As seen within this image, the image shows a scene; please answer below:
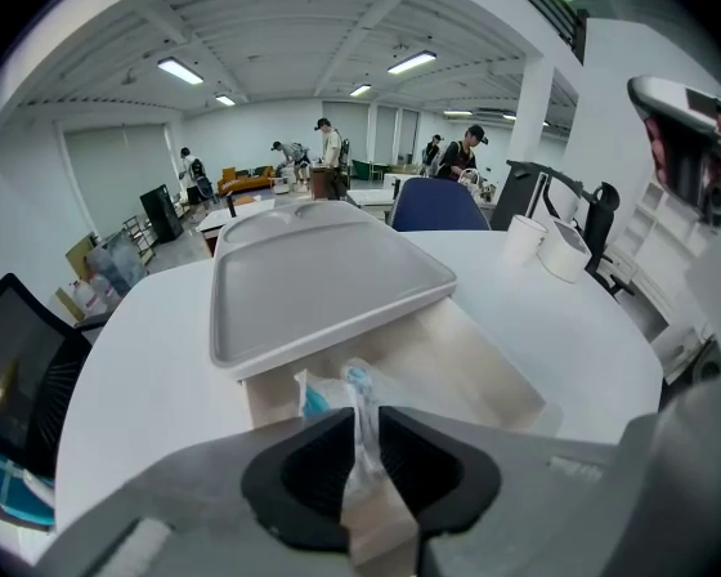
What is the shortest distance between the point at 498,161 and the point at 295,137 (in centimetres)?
559.4

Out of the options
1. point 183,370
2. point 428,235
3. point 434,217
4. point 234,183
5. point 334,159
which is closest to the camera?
point 183,370

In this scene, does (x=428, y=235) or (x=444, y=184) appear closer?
(x=428, y=235)

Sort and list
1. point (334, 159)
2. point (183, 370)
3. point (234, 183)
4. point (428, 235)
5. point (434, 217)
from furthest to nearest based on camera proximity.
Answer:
point (234, 183) → point (334, 159) → point (434, 217) → point (428, 235) → point (183, 370)

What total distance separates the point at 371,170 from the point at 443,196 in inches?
222.79

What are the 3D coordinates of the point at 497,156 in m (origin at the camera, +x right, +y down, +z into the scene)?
(3.688, -3.694, 4.179)

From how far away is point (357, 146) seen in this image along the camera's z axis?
17.699 feet

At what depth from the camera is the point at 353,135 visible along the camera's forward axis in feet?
16.922

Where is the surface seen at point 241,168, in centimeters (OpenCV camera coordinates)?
(-341.2, -357.5, 473.2)

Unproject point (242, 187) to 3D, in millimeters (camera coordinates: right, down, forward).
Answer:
(-3308, -2941, 4777)

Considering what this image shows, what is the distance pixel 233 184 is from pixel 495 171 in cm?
723.7

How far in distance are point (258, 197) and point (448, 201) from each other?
143.87 inches

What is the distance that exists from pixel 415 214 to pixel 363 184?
17.833 feet

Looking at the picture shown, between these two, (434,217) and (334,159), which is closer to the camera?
(434,217)

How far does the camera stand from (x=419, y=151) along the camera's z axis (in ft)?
18.502

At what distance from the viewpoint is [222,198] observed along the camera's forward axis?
4.664 meters

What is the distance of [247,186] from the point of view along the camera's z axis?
4.796 meters

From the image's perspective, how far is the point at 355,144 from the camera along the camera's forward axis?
5.357 metres

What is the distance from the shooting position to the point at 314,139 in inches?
191.43

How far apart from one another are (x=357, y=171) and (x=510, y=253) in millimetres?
6441

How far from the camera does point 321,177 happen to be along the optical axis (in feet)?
11.354

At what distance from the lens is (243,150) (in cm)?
443.1
